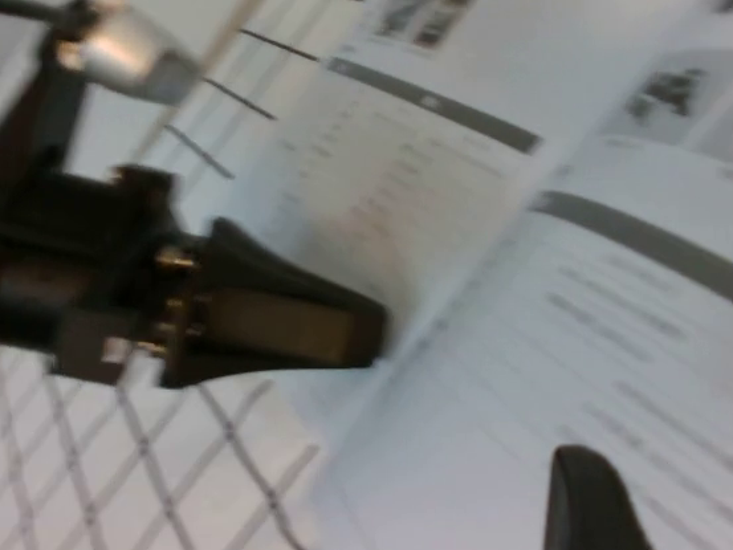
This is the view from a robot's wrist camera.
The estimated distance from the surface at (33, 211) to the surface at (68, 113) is 5 centimeters.
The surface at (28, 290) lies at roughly 25 centimeters from the camera.
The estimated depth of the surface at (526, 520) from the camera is 22 centimeters.
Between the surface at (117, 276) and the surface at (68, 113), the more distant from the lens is the surface at (68, 113).
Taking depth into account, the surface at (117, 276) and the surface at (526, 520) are 14 centimeters apart.
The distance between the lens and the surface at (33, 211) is 26 centimeters.
